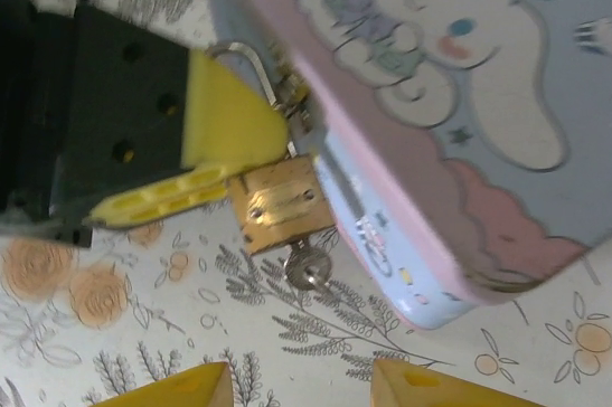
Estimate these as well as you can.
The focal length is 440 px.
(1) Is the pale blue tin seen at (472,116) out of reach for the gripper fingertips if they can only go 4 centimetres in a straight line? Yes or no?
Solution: yes
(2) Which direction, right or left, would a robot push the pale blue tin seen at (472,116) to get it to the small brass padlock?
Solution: left
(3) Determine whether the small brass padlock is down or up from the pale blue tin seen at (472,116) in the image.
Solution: down
